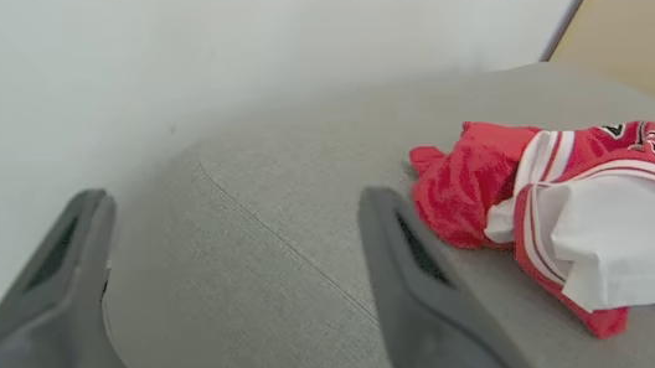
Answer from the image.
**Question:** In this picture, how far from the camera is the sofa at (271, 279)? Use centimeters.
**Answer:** 47.0 cm.

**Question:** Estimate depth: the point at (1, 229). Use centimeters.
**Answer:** 56.1 cm.

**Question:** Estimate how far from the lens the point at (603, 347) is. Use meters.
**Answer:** 0.461 m.

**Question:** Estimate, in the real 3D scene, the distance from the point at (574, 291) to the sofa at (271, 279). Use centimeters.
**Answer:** 20.3 cm.

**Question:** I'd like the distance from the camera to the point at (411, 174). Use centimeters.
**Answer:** 56.7 cm.

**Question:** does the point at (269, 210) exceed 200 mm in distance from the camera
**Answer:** Yes.

